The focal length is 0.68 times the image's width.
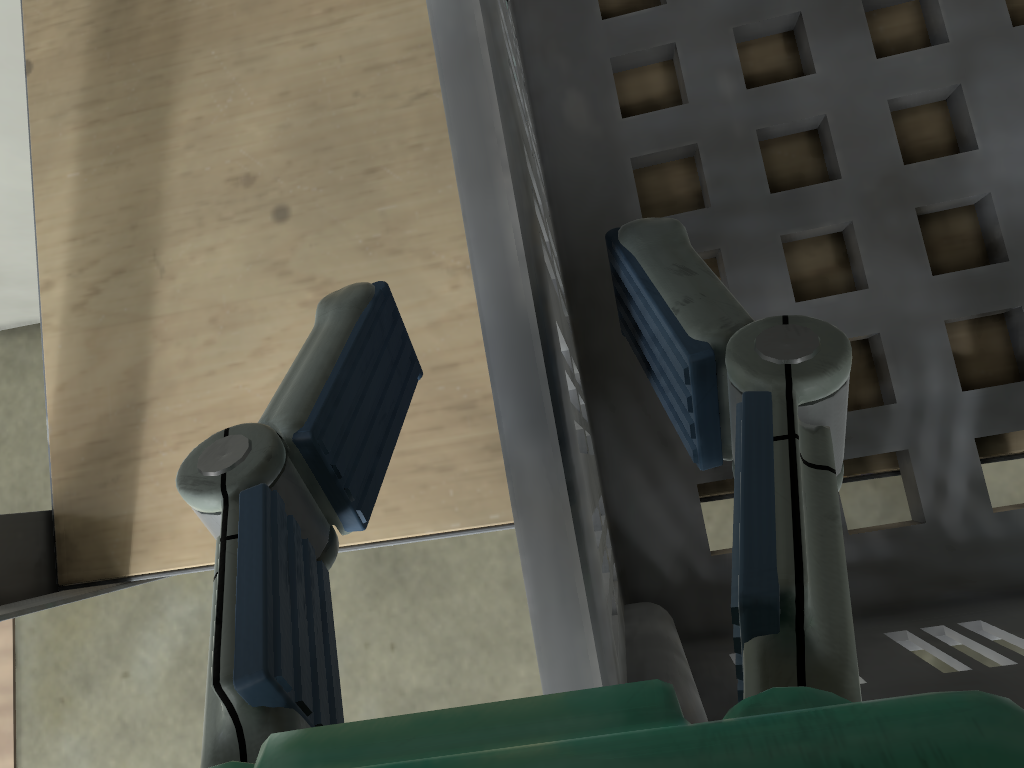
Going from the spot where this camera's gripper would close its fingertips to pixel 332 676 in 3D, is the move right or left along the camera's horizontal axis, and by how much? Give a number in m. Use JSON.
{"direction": "left", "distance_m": 0.022}

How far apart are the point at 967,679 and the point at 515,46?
0.727ft

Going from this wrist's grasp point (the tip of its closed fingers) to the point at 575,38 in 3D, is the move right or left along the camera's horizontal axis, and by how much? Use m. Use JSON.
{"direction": "right", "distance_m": 0.026}

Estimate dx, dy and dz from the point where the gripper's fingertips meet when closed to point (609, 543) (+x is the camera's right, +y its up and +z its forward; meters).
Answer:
(0.033, -0.063, 0.110)

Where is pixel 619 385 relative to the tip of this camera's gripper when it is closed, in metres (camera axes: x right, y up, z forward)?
(0.041, -0.009, 0.138)

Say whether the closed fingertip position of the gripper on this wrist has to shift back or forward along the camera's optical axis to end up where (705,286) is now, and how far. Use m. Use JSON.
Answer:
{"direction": "back", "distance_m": 0.023}

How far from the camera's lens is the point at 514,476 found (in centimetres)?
10.9

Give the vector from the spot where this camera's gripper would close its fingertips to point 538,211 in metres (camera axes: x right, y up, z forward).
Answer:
(0.007, 0.034, 0.047)

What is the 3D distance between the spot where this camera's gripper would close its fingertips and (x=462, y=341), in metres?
0.163

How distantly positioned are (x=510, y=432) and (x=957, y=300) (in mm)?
216

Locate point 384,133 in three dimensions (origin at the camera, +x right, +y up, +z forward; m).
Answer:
(-0.055, 0.108, 0.303)

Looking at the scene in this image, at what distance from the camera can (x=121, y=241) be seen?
0.317 m

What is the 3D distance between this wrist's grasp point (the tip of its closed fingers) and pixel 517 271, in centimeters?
1.7

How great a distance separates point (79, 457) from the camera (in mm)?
308

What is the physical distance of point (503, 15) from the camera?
0.181 metres

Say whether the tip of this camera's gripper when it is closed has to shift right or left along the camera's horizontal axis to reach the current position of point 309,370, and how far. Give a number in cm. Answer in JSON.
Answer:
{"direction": "left", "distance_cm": 3.1}

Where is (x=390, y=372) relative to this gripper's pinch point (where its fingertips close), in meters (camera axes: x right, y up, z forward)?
(-0.022, -0.007, 0.001)

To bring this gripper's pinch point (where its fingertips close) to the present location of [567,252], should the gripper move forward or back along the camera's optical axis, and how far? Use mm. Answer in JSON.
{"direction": "forward", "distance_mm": 146}

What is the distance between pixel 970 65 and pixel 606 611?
252 mm

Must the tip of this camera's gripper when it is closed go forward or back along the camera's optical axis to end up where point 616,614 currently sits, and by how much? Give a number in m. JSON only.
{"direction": "forward", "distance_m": 0.058}
